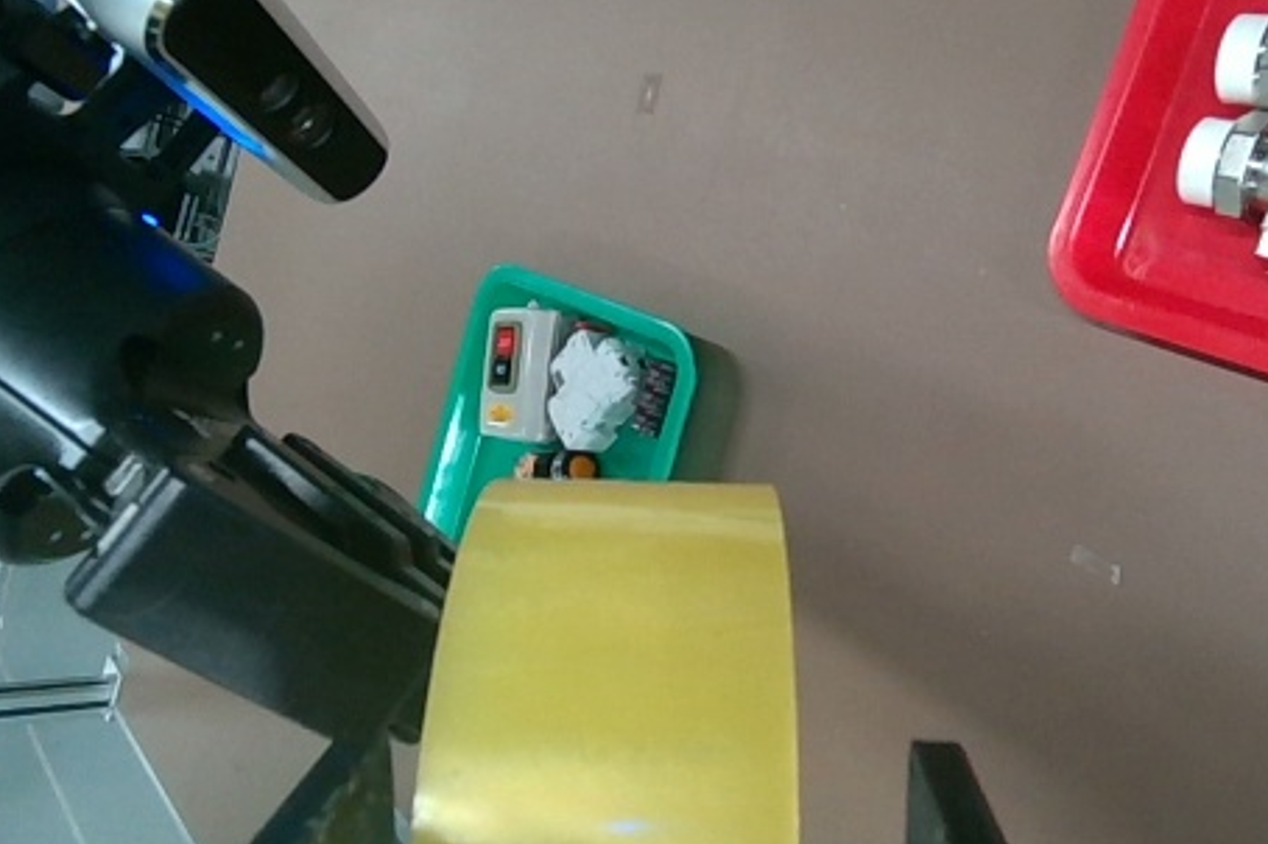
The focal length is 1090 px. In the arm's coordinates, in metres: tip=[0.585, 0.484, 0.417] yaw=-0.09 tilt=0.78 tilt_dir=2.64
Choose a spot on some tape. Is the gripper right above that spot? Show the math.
Tape: pixel (607, 753)
Spot straight below the gripper: (659, 780)
Error right in the picture ~ -0.005 m
Error up in the picture ~ 0.004 m
Picture right, in the arm's axes = (cos(yaw), sin(yaw)) = (cos(-0.09), sin(-0.09)) = (0.996, -0.090)
Picture up, in the arm's axes = (-sin(yaw), cos(yaw)) = (0.090, 0.996)
Move = error right * picture right + error up * picture up = -0.005 * (0.996, -0.090) + 0.004 * (0.090, 0.996) = (-0.005, 0.004) m
New position = tip + move = (0.585, 0.484) + (-0.005, 0.004) = (0.580, 0.488) m
Distance to move = sqrt((-0.005)**2 + 0.004**2) = 0.006 m
Lined up (within 0.02 m)? 0.006 < 0.02, so yes
